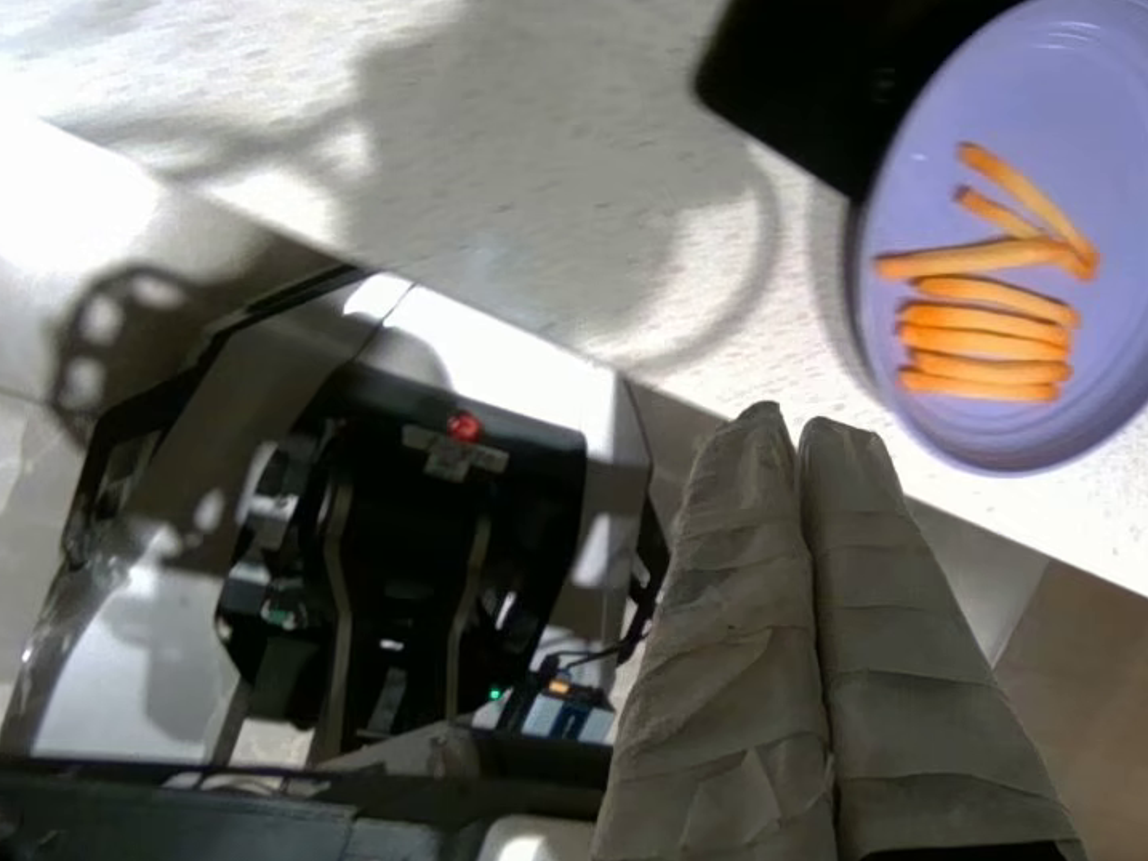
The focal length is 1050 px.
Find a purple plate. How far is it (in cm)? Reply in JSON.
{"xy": [1078, 85], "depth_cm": 43.3}
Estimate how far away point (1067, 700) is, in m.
1.88
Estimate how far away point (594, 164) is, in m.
0.38
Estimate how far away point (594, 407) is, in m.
1.04
